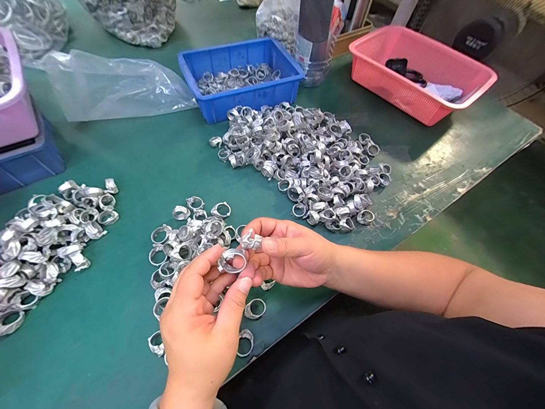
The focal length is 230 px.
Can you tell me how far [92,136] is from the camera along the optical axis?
0.484 metres

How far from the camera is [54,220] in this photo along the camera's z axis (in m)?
0.350

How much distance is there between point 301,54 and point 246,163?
1.035ft

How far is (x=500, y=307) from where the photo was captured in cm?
23.4

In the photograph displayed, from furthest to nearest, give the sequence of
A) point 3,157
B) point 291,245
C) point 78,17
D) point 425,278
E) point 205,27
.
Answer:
point 205,27 → point 78,17 → point 3,157 → point 425,278 → point 291,245

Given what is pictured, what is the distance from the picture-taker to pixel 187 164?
453 millimetres

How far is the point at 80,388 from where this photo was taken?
0.899 feet

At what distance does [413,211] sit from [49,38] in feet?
3.145

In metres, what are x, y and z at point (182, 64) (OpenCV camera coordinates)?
(-0.191, -0.297, 0.495)

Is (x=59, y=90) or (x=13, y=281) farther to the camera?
(x=59, y=90)

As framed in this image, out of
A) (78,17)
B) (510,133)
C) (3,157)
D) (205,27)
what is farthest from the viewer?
(205,27)

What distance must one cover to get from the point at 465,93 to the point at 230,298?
718 millimetres

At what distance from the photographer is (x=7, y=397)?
26.7 cm

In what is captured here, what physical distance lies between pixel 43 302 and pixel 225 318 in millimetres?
293

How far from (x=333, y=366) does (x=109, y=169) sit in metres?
0.474

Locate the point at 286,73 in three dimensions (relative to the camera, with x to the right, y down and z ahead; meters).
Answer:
(0.036, -0.331, 0.589)

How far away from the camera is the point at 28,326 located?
0.991ft

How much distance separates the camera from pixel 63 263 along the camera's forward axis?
13.16 inches

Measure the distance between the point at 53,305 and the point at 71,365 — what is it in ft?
0.279

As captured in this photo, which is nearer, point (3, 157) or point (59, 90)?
point (3, 157)

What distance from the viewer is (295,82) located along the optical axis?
515 mm

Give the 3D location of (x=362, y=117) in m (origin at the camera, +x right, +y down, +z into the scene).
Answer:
(0.216, -0.210, 0.559)

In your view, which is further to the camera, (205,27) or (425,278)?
(205,27)
